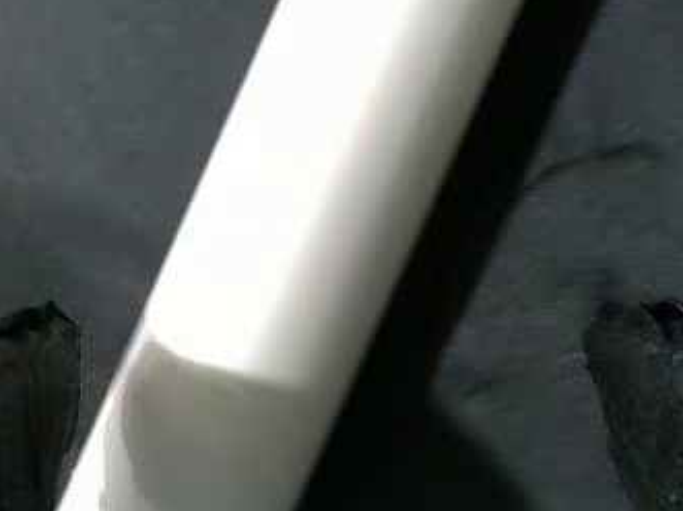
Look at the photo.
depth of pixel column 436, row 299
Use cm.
It's roughly 12.3 cm from the lens.
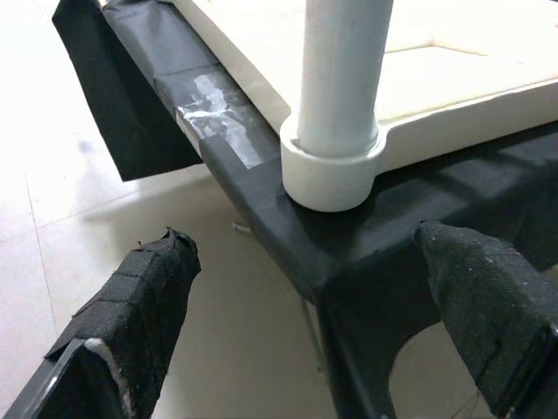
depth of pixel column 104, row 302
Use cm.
It's roughly 6.9 cm from the lens.
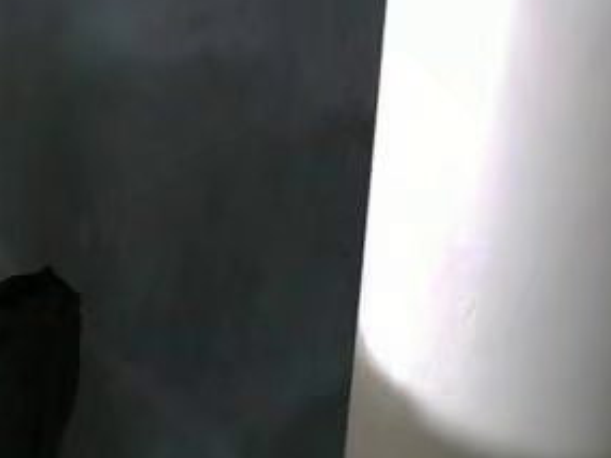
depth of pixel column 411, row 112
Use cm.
It's roughly 7.5 cm from the lens.
